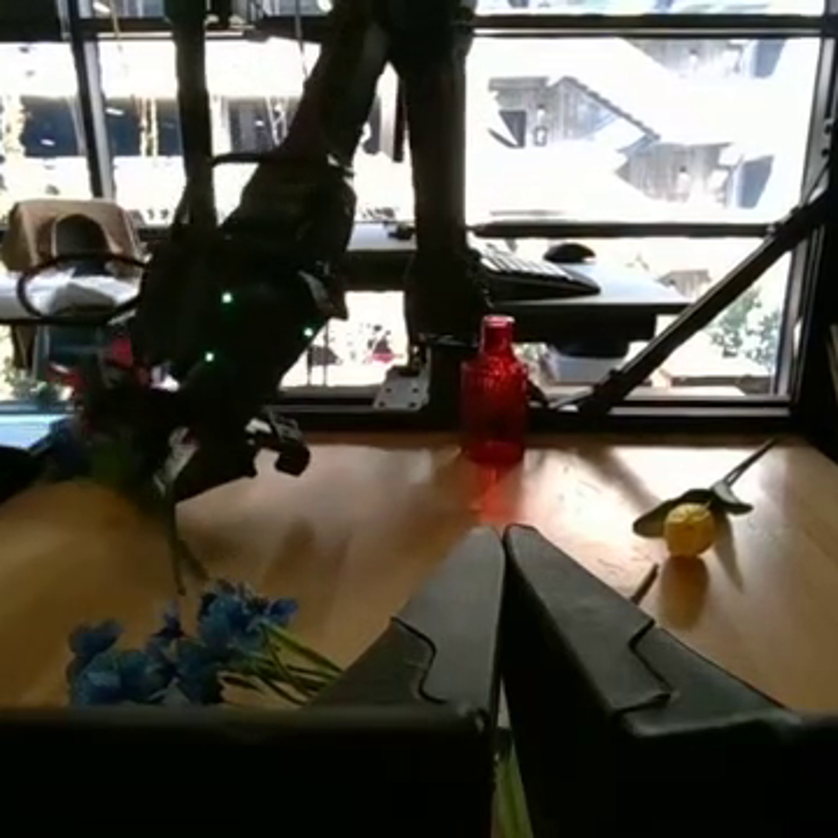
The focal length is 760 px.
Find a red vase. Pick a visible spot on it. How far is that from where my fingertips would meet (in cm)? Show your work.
Where the fingertips would meet: at (505, 558), depth ≈ 11.0 cm
Red vase: at (492, 375), depth ≈ 67.9 cm
Ahead = object depth - fingertip depth = 67.9 - 11.0 = 56.9 cm
Right of the fingertips ≈ 4.1 cm
Down from the fingertips ≈ -6.5 cm
Straight-line distance = √(ahead² + right² + down²) = √(56.9² + 4.1² + (-6.5)²) = 57.4 cm
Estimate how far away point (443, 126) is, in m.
0.633
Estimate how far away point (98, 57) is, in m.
3.153
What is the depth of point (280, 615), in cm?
38.2
